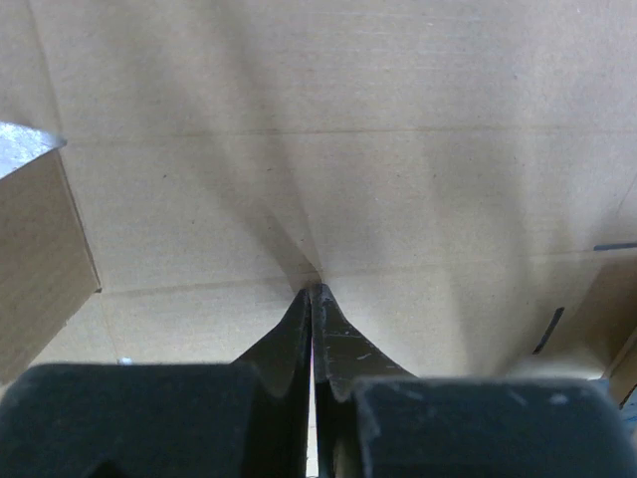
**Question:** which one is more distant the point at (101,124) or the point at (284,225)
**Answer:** point at (284,225)

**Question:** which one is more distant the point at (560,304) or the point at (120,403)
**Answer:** point at (560,304)

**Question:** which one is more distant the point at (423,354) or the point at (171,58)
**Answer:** point at (423,354)

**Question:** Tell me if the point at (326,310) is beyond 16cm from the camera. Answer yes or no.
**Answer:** No

